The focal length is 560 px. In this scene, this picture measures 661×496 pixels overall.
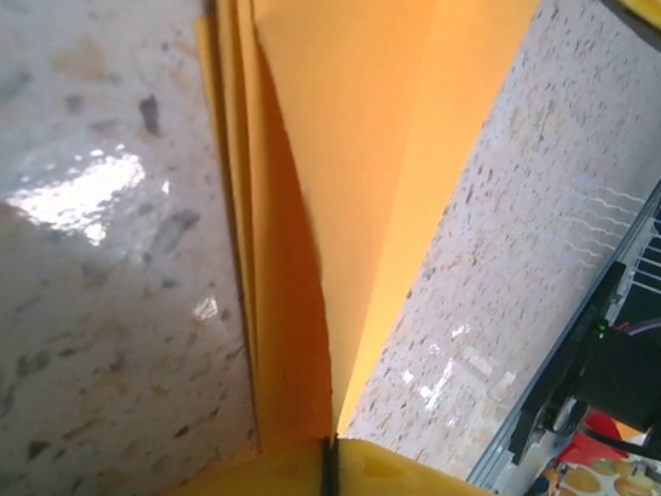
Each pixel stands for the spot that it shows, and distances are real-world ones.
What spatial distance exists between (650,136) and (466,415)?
0.230m

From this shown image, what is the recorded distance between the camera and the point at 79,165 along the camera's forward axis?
44 mm

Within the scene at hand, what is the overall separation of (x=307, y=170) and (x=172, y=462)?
0.041 metres

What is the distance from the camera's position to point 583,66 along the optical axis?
0.509ft

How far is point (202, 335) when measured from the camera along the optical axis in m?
0.065

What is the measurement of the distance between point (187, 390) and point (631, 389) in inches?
15.87

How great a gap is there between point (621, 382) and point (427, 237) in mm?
352

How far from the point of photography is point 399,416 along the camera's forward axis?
14.3 cm

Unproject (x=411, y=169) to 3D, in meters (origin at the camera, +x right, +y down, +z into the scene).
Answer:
(0.013, -0.013, 0.092)

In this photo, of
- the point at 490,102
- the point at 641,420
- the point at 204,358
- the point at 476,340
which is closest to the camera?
the point at 204,358

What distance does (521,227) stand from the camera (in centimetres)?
17.1

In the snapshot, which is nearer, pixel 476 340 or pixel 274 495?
pixel 274 495

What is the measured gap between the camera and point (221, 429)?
0.251ft

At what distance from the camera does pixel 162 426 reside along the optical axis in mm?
66

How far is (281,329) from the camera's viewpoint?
7.6 cm

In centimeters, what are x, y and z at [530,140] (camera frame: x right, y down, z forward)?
(5.1, -2.7, 14.2)

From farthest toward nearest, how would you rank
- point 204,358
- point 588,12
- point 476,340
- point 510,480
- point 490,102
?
point 510,480 > point 476,340 > point 588,12 > point 490,102 > point 204,358

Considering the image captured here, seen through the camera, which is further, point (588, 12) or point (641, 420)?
point (641, 420)

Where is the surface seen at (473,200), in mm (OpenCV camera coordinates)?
(32, -10, 124)

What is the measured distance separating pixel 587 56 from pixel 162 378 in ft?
0.480

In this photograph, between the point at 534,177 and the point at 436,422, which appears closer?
the point at 534,177

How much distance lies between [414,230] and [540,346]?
0.772 feet

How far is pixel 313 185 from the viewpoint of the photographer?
70 millimetres
